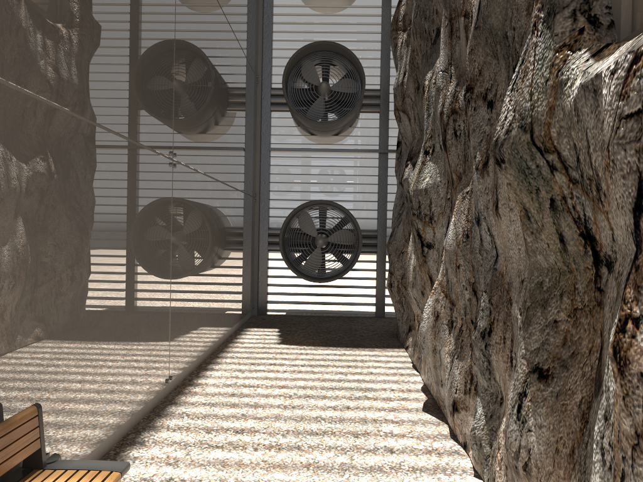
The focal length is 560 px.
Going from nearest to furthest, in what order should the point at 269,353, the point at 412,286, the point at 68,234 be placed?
the point at 68,234
the point at 412,286
the point at 269,353

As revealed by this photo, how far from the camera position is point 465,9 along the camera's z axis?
4.86 meters

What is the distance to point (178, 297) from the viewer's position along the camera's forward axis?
622cm

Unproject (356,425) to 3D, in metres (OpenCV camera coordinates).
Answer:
(0.32, 1.71, 5.15)

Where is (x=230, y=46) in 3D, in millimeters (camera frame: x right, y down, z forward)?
(-1455, -3126, 8927)

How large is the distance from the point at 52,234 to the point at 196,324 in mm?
3821

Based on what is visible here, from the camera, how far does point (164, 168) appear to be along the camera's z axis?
222 inches

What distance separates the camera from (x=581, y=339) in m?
2.70

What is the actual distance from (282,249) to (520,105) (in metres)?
8.15

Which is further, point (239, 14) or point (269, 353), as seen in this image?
point (239, 14)

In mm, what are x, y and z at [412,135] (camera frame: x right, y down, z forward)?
(1402, -1634, 8602)

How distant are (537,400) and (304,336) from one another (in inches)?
274

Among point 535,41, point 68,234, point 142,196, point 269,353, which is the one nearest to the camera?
point 535,41

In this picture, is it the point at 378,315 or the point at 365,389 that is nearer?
the point at 365,389

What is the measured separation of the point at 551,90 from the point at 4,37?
2.76m

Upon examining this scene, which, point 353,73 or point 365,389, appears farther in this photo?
point 353,73

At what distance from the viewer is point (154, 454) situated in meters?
4.39

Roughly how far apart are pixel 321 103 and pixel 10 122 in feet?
28.5

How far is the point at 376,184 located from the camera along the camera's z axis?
39.1ft

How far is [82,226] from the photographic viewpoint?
3.85m

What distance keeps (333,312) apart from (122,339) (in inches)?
302

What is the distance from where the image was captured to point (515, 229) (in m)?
3.51

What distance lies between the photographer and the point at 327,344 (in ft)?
29.5
